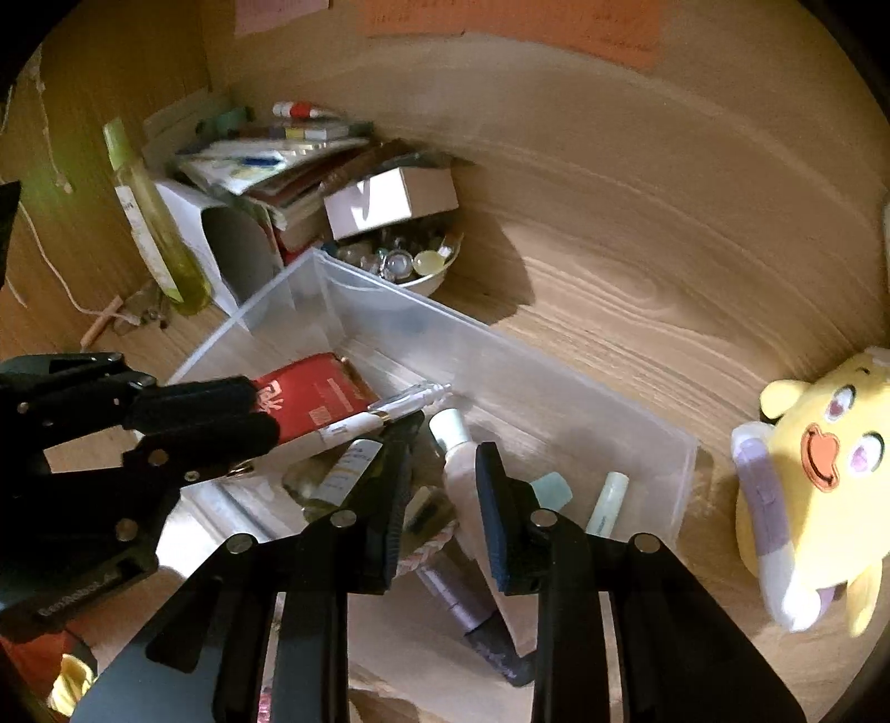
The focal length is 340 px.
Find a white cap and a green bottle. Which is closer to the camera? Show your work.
White cap: pixel (449, 430), depth ≈ 19.6 cm
Green bottle: pixel (171, 262), depth ≈ 23.5 cm
Depths: 19.6 < 23.5
Closer: white cap
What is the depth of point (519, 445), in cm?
21.3
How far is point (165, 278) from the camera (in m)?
0.24
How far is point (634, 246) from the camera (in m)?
0.20
